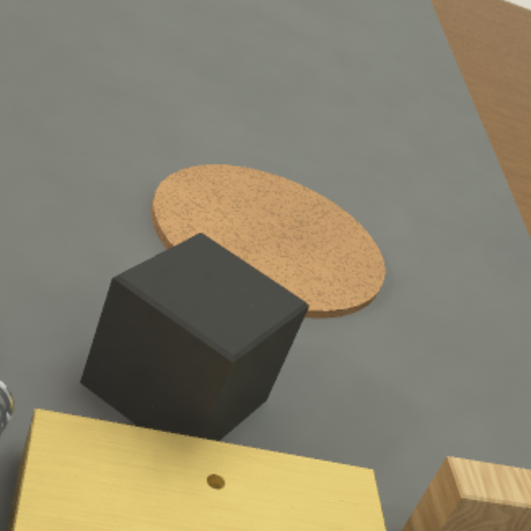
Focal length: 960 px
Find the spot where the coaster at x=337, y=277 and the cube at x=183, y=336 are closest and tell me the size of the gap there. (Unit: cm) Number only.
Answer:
3.8
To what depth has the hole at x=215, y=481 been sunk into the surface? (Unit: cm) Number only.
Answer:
0.4
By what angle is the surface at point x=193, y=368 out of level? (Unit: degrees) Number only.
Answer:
90
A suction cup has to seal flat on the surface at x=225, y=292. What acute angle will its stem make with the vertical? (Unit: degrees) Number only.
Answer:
0
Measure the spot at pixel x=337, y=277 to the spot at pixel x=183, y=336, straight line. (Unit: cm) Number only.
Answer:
13.7
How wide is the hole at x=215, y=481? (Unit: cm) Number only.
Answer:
0.5
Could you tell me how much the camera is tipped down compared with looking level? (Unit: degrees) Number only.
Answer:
32
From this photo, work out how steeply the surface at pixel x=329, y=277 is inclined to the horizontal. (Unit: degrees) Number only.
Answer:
0
